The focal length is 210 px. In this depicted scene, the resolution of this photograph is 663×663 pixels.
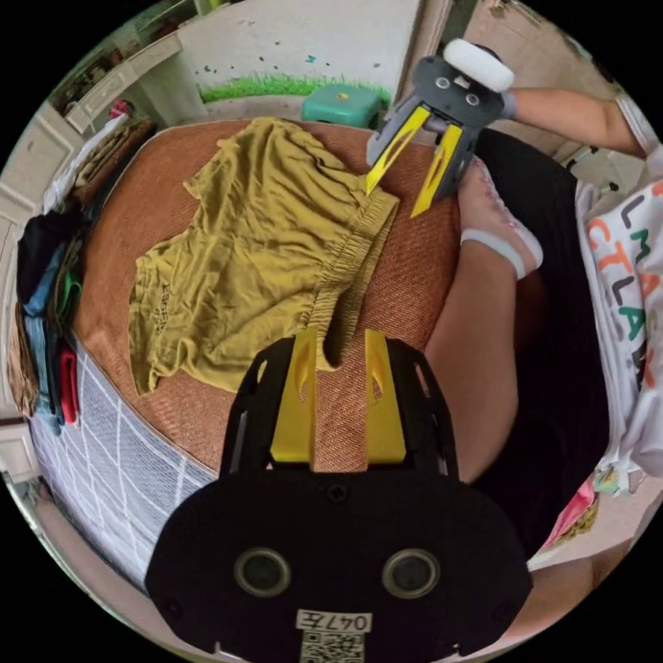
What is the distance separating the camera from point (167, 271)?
0.489 m

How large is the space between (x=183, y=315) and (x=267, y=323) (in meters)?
0.248

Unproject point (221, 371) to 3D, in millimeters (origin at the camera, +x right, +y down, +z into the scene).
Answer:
(-260, 92, 456)

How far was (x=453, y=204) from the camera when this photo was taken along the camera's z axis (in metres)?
0.425

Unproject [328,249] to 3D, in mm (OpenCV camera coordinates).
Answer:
(-7, -178, 438)

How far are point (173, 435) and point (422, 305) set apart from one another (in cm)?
74.5

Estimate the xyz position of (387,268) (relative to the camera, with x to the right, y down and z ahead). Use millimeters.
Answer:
(122, -138, 439)

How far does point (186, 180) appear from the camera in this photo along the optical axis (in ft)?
1.673

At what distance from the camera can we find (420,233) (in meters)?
0.436

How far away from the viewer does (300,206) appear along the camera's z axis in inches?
17.86

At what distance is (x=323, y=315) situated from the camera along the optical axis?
0.417 meters

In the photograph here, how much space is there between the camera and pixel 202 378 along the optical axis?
459 mm

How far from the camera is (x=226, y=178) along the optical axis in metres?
0.465

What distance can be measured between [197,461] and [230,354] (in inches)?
13.26

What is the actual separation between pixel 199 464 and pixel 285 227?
66.8 centimetres

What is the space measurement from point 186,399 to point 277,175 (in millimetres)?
637

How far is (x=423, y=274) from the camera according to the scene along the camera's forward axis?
43.2 cm

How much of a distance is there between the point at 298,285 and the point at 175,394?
17.42 inches
